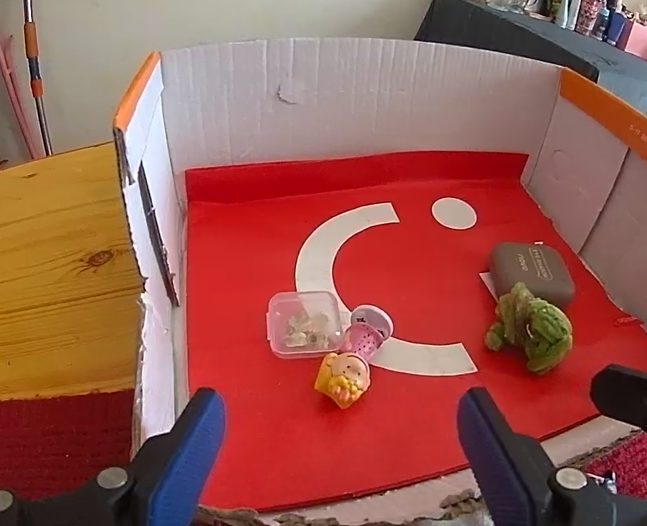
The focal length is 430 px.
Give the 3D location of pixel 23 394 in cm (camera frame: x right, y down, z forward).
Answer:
(-15.8, 6.6, 17.3)

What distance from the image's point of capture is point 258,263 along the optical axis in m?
0.24

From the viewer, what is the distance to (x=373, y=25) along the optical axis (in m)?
1.13

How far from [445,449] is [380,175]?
192 millimetres

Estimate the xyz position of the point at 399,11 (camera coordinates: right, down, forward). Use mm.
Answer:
(222, -771, 1116)

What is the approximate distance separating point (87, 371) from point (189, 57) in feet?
0.58

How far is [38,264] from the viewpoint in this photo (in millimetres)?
241

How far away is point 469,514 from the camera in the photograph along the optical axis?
0.422ft

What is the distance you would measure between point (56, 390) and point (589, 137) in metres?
0.36

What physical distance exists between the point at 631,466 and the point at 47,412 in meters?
0.29

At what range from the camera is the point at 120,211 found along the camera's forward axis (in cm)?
28.2

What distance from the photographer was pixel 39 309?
8.41 inches

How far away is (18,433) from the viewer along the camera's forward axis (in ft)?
0.50

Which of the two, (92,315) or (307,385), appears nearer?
(307,385)

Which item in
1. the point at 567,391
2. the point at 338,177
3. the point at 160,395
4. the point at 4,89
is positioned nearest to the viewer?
the point at 160,395

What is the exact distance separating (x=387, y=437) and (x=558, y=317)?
10.0cm

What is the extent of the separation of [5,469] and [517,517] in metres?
0.21

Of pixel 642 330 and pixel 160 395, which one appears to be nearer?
pixel 160 395

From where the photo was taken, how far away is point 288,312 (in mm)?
195

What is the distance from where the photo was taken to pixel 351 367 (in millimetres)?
168

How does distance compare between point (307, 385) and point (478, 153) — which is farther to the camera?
point (478, 153)

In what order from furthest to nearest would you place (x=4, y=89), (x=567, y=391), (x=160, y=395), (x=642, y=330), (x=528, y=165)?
1. (x=4, y=89)
2. (x=528, y=165)
3. (x=642, y=330)
4. (x=567, y=391)
5. (x=160, y=395)

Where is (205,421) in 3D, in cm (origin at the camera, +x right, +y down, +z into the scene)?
(-3.0, 3.9, 9.8)
